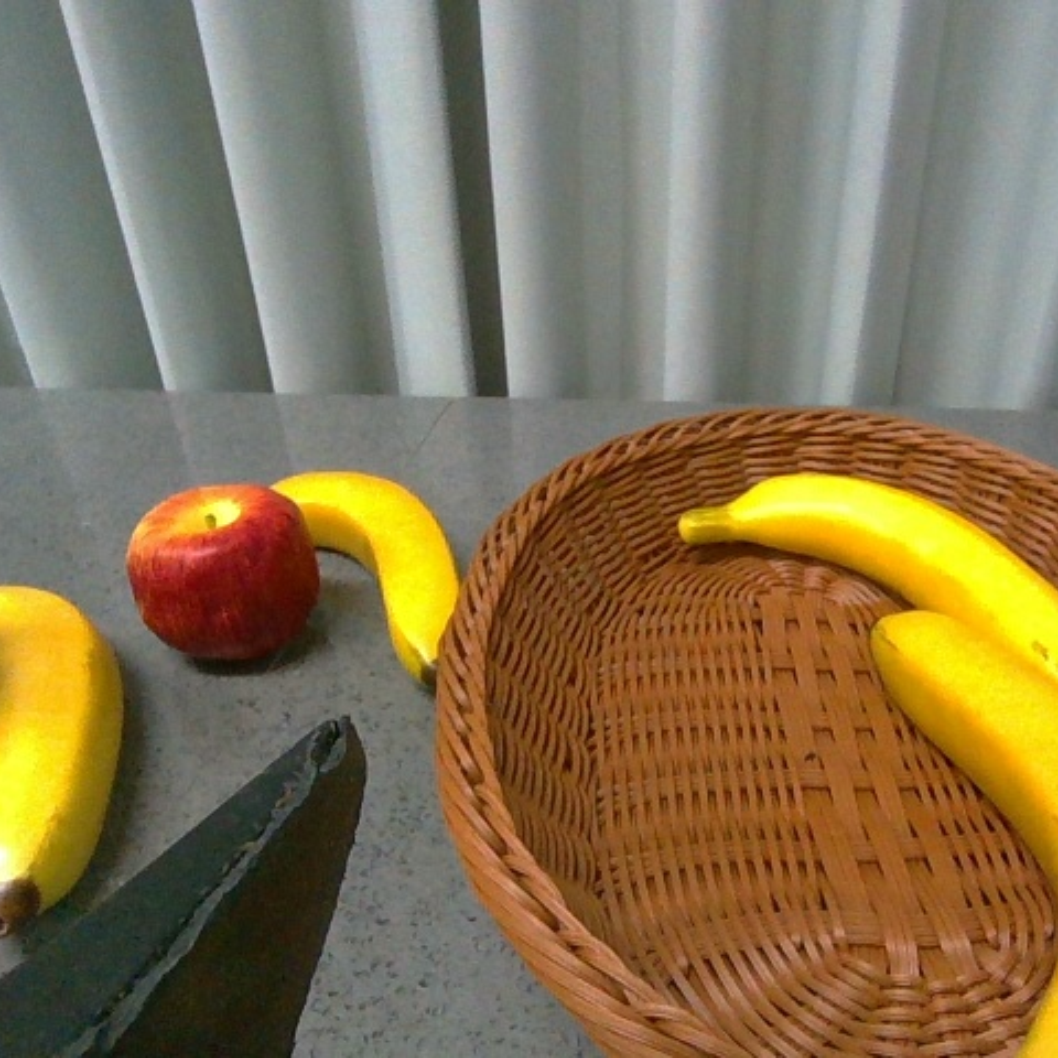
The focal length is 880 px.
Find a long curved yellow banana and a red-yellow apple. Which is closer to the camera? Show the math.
Long curved yellow banana: pixel (34, 803), depth ≈ 25.7 cm
Red-yellow apple: pixel (219, 560), depth ≈ 33.9 cm
Compare the depths: 25.7 < 33.9
Answer: long curved yellow banana
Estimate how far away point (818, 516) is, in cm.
39.0
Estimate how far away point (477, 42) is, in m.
0.536
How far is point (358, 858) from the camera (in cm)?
28.0
